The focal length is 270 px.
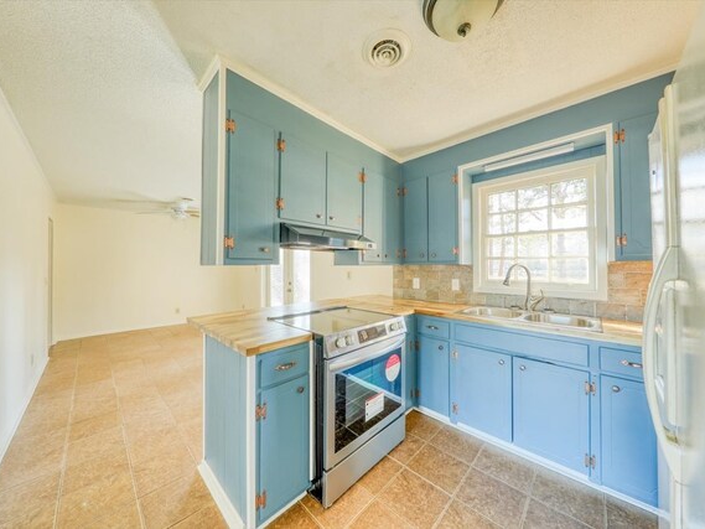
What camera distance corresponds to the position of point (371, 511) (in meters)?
1.45

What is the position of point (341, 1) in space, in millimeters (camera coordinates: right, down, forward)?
(-53, -1190, 1204)

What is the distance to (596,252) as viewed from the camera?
2021 millimetres

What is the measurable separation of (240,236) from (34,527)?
1.83 metres

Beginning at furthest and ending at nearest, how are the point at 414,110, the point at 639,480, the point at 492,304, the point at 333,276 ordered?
the point at 333,276 → the point at 492,304 → the point at 414,110 → the point at 639,480

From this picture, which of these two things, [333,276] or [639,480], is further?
[333,276]

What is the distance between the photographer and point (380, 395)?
1839 mm

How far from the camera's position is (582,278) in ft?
6.89

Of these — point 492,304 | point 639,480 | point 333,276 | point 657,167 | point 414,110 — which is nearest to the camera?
point 657,167

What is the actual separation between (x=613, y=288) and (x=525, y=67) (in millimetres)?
1644

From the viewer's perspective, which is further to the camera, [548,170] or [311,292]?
[311,292]

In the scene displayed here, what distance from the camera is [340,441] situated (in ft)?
5.04

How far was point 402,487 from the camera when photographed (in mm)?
1608

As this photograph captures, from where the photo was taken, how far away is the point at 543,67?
5.37ft

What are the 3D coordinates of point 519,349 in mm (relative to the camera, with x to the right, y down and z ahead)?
(1153, 592, 1854)

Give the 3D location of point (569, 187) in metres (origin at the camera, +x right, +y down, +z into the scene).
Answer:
(1.74, -0.62, 2.17)

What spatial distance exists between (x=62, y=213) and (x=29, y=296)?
280 cm

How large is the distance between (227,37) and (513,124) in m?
2.16

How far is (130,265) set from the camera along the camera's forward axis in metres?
5.16

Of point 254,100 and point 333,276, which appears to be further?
point 333,276

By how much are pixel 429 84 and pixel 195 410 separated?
329 centimetres

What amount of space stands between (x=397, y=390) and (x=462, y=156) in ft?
7.06

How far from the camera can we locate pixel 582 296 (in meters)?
2.06
